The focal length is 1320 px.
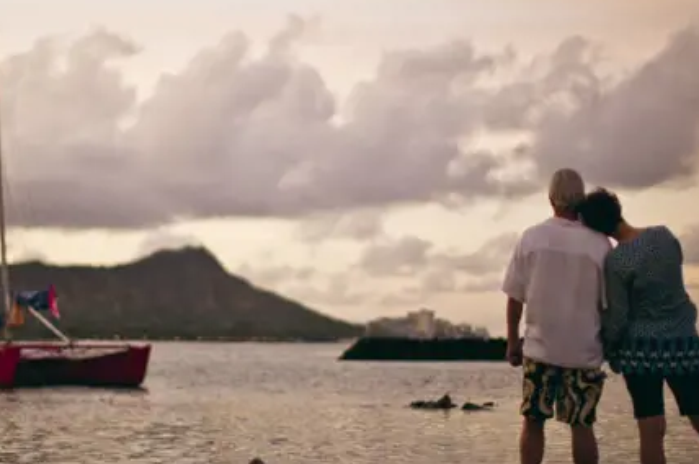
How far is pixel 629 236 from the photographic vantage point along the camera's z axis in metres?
10.3

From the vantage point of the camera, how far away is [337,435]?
39786 mm

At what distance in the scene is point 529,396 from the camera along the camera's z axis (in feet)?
34.5

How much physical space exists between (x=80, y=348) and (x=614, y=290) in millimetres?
61599

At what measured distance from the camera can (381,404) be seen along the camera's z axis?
63342mm

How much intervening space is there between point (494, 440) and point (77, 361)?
1373 inches

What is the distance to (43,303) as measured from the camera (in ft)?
194

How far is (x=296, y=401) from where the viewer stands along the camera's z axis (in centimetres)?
6659

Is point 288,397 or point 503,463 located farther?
point 288,397

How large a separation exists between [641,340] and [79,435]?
100 feet

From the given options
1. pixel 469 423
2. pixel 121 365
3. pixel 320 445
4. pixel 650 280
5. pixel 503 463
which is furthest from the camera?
pixel 121 365

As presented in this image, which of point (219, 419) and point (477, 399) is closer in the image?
point (219, 419)

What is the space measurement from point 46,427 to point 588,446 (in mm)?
34251

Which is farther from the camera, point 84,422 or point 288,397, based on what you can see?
point 288,397

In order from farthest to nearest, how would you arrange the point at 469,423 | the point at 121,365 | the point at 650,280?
1. the point at 121,365
2. the point at 469,423
3. the point at 650,280

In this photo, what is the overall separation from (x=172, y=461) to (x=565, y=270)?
20.8 metres

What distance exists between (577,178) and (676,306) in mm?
1246

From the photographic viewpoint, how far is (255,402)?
64406mm

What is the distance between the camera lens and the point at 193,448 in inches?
1332

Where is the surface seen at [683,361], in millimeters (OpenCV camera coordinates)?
(2527, 982, 10191)

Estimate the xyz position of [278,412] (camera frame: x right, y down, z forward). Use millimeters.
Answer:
(-2947, 7470, 54738)

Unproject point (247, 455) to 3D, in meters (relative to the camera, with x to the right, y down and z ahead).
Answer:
(-2.47, 5.39, 31.96)

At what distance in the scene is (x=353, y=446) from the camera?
34948 mm
